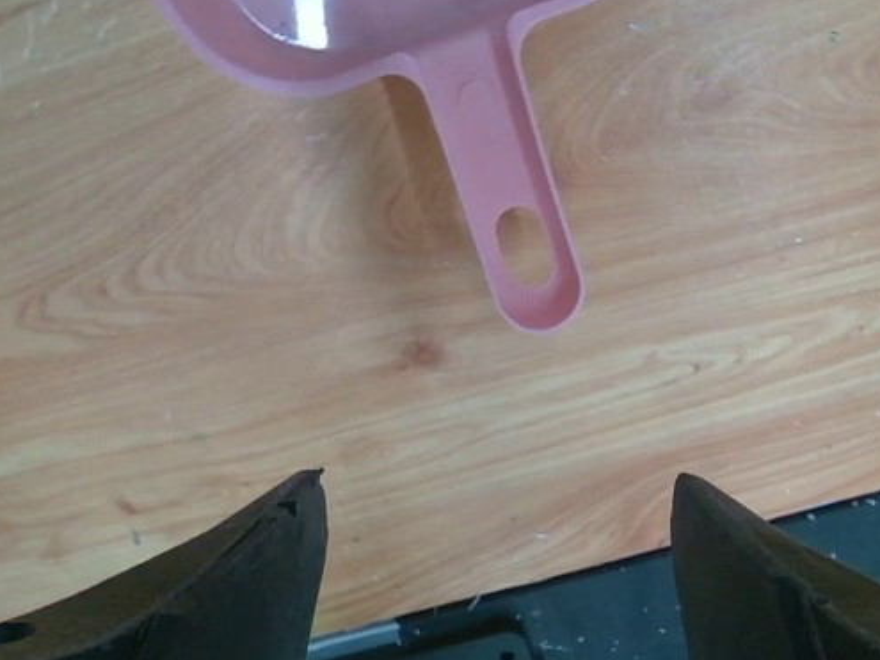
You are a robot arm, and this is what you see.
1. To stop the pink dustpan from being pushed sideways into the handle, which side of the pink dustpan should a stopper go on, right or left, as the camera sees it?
Right.
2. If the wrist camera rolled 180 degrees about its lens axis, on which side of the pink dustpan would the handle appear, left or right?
Left.
